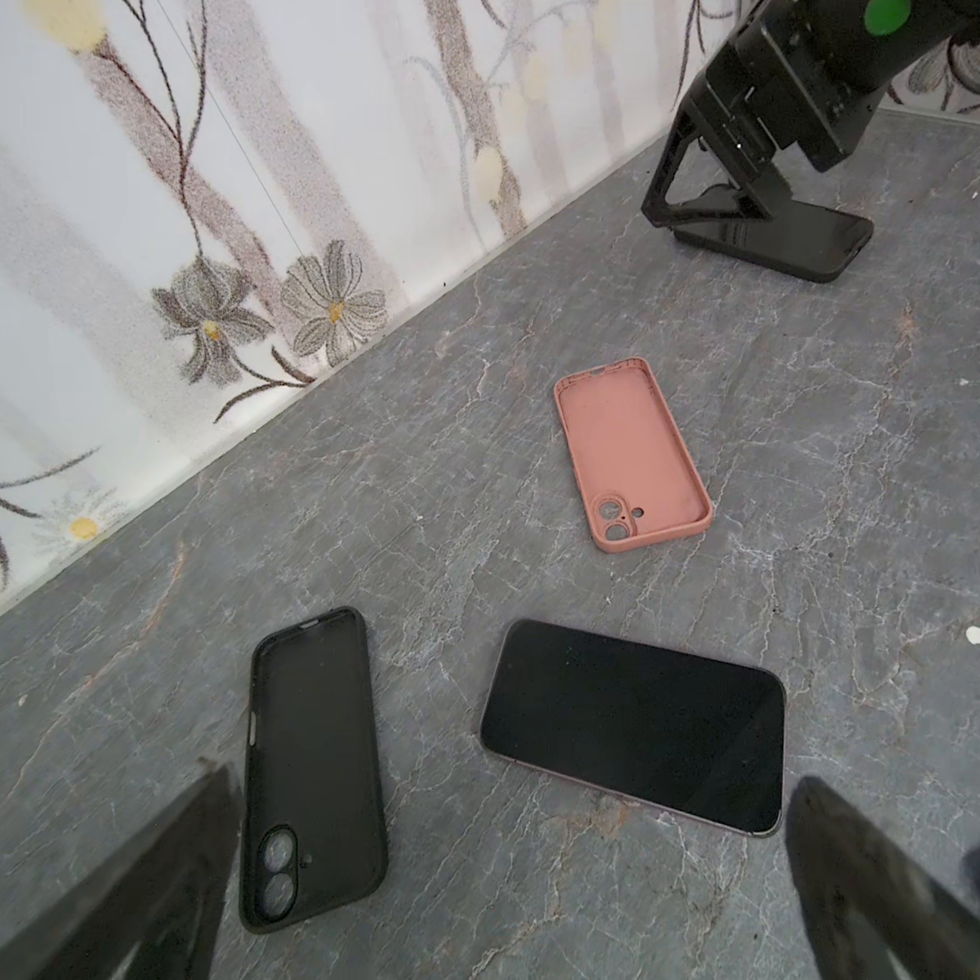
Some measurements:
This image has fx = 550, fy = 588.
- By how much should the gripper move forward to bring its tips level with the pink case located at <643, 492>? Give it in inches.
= 10.0
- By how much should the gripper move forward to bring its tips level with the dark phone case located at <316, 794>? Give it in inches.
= 5.3
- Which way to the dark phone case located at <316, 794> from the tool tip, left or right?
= left
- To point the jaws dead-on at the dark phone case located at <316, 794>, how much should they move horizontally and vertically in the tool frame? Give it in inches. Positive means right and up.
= (-4.1, -7.3)
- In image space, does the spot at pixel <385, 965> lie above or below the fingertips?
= below
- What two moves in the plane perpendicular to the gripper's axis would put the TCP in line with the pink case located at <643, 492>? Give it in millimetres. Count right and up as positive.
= (89, -77)
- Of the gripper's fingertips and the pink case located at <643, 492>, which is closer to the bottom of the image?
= the gripper's fingertips
